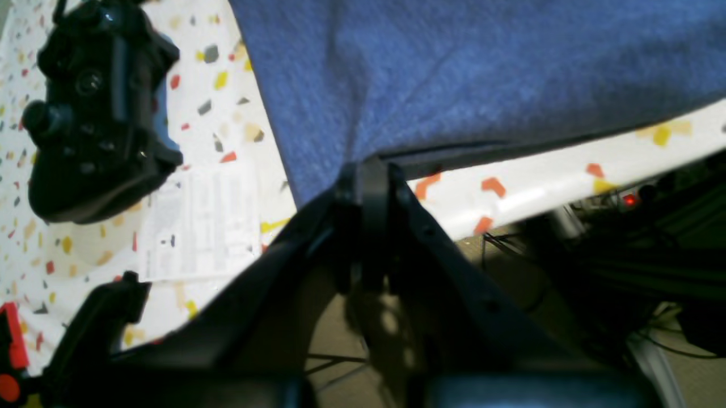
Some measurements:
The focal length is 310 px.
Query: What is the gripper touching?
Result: The gripper is touching the edge of a piece of blue fabric.
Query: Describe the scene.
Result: A dark gripper reaches toward a blue cloth lying on a white surface speckled with orange, yellow and grey chips. A black device and a white sheet of paper are on the left. Below the surface's edge, dark equipment and cables are visible, with a small red light on the right.
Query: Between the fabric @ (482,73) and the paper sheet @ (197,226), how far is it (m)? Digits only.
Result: 0.19
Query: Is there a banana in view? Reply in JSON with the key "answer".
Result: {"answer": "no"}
